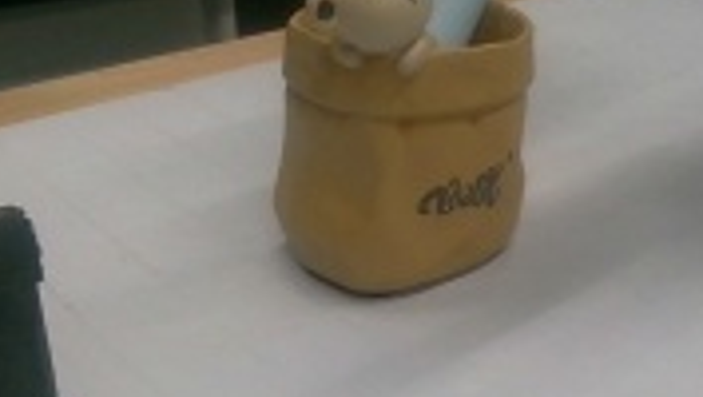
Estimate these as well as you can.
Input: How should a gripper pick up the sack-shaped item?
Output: Grip its sides gently, keep it upright, and avoid the figure at the rim
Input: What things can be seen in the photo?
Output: A tan sack-shaped container with a small figure at its rim, a white surface with a wooden edge, and a dark object at the left
Input: Camera distance of the holder at (403, 176), in inches? No need to be exact. Answer in JSON.
Output: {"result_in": 10}
Input: How far back from the lens is the point at (673, 335), in inches? No need to be exact. Answer in JSON.
Output: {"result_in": 10}
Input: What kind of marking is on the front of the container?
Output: Dark, cursive-style lettering
Input: is the camera less than 10 inches away from the point at (204, 65)
Answer in JSON.
Output: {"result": false}
Input: Next, the distance between the holder at (403, 176) and the point at (689, 379). (Unit: inches) No need to be exact. Answer in JSON.
Output: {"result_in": 4}
